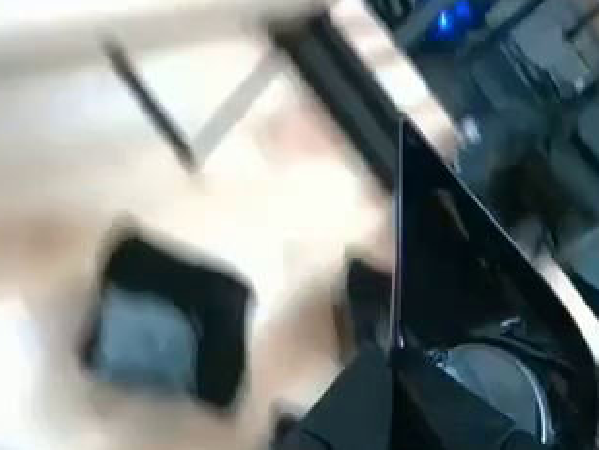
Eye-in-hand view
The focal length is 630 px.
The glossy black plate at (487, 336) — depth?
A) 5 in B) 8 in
A
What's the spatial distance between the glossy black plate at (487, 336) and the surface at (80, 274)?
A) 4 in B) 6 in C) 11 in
C
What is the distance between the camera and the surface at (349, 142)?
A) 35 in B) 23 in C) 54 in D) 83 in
B
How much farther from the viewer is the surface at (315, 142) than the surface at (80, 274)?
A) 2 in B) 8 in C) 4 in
B
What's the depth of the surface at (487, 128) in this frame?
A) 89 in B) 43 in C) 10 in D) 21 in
D
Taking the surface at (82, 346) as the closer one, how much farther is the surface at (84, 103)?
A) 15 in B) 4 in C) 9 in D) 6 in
B
